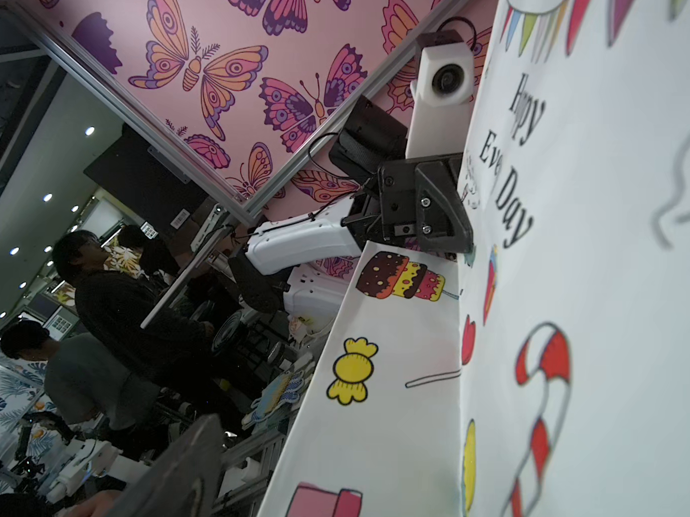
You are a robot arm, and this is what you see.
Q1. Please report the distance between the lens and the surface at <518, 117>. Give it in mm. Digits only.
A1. 121

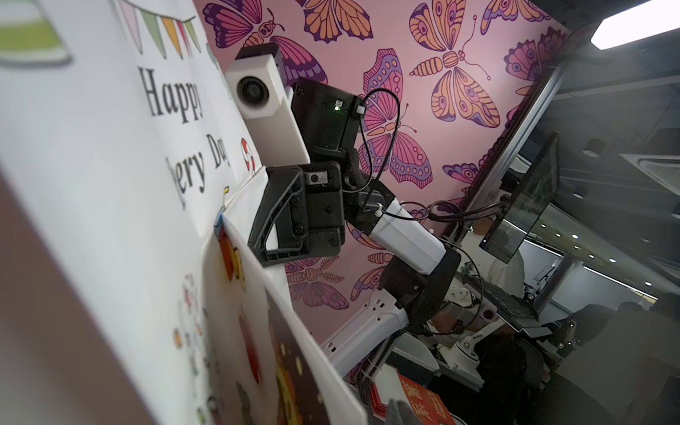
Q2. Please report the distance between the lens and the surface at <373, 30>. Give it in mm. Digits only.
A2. 723

